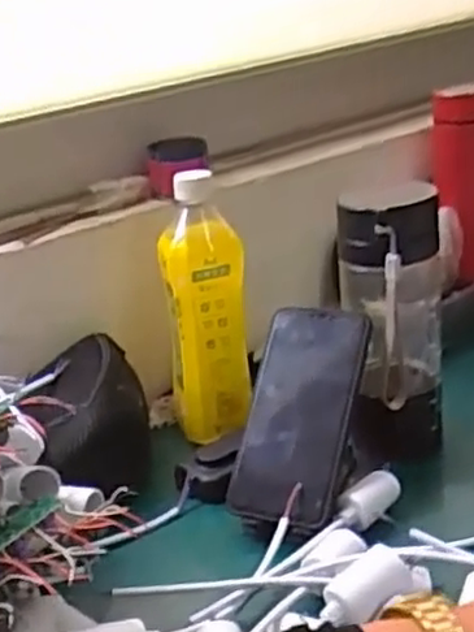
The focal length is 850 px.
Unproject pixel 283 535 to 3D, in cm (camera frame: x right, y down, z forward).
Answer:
(3.1, 14.7, 56.7)

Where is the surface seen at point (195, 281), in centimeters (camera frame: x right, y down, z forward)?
(-3.3, -2.6, 66.7)

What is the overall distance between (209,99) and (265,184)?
9.4 cm

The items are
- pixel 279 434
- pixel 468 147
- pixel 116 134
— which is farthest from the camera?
pixel 468 147

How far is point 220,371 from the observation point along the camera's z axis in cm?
70.7

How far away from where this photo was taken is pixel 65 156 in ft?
2.452

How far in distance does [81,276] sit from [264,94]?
0.271 metres

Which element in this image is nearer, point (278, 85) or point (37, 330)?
point (37, 330)

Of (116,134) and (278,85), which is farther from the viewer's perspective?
(278,85)

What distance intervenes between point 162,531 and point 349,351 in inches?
7.50

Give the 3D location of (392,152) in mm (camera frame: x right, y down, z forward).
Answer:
(152, -159, 871)

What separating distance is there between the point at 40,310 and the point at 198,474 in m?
0.199

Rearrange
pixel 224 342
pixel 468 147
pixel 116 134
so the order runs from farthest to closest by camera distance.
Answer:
1. pixel 468 147
2. pixel 116 134
3. pixel 224 342

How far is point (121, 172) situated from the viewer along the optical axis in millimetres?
767

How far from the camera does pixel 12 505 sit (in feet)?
1.615

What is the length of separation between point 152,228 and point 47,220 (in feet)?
0.307

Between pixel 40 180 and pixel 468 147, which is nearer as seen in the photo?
pixel 40 180

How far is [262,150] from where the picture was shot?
0.872 metres

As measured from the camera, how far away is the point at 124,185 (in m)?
0.769

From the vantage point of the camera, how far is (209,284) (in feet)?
2.199

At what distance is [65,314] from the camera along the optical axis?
735 mm

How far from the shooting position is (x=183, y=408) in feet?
2.392

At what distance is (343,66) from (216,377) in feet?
1.221
